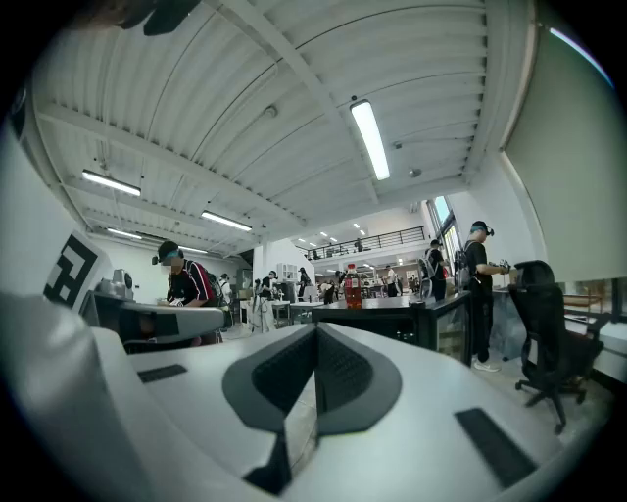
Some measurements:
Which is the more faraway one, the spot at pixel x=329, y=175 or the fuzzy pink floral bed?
I can't answer that: there isn't a fuzzy pink floral bed in the photo.
